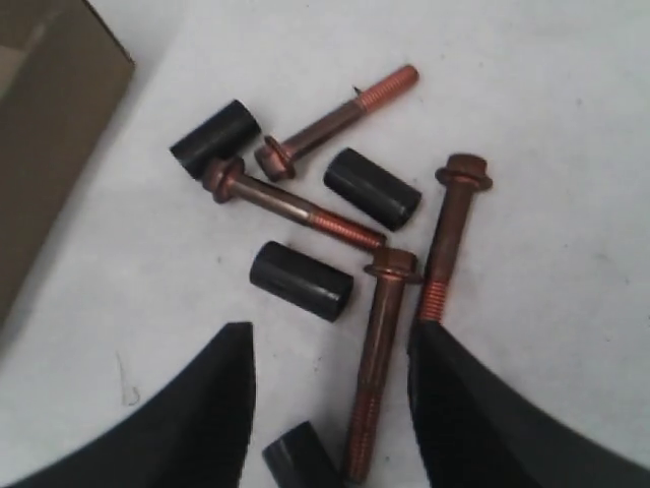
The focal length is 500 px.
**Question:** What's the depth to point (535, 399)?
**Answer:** 162 millimeters

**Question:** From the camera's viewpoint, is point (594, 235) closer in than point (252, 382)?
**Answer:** nope

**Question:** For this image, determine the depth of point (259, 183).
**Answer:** 188 millimeters

